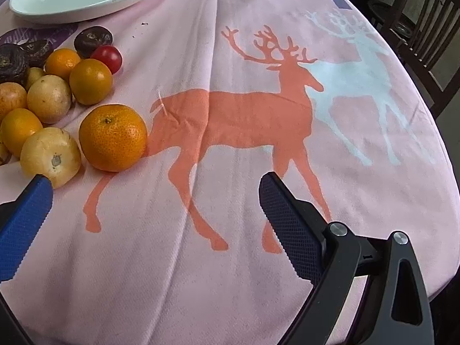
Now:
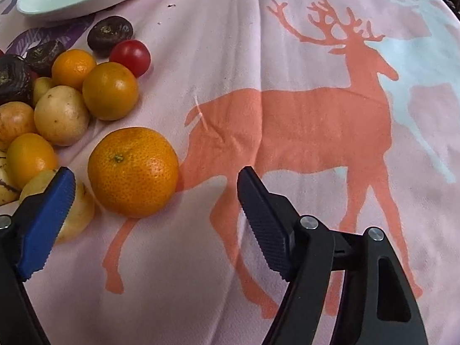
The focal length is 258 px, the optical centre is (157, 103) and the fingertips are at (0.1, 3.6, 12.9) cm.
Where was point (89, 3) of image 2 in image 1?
[76, 13]
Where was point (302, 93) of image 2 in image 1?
[240, 95]
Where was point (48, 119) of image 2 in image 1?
[38, 99]
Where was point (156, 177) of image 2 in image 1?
[132, 136]
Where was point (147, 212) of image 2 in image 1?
[124, 165]
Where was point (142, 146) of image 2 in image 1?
[124, 114]
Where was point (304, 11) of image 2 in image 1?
[251, 37]
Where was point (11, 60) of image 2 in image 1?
[13, 48]
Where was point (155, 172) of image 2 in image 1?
[132, 133]
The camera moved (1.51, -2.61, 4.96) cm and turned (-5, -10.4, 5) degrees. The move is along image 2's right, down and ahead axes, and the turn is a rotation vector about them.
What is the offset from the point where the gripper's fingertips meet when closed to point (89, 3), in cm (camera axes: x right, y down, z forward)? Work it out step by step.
Same point in image 1: (76, 13)
Lens distortion: too large to triangulate
Estimated depth ≈ 23.2 cm
Right of the camera ≈ -6.6 cm
Down from the camera ≈ -9.7 cm
From the fingertips = (right, down, depth) - fingertips = (-6.6, -9.7, 23.2) - (0.1, 3.6, 12.9) = (-6.7, -13.3, 10.3) cm
Between the fingers? no
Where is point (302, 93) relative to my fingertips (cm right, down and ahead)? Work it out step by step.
Same point in image 1: (240, 95)
Lens distortion: noticeable, but triangulation still works here
Without the rotation = (240, 95) rotated by (5, 10.4, -5) degrees = (294, 61)
Disparity in y = 61 - 93 = -32 px
Pixels from centre = 61 - 103 = -42 px
Depth = (focal length × move down - pixels from centre × move ahead) / disparity = (258 × (-2.61) - (-42) × 4.96) / (-32) = (-673.38 - (-208.32)) / (-32) = -465.06 / (-32) = 14.5 cm
Right of the camera ≈ 9.1 cm
Down from the camera ≈ -0.6 cm
From the fingertips = (right, down, depth) - fingertips = (9.1, -0.6, 14.5) - (0.1, 3.6, 12.9) = (9.0, -4.2, 1.6) cm
Between the fingers? no
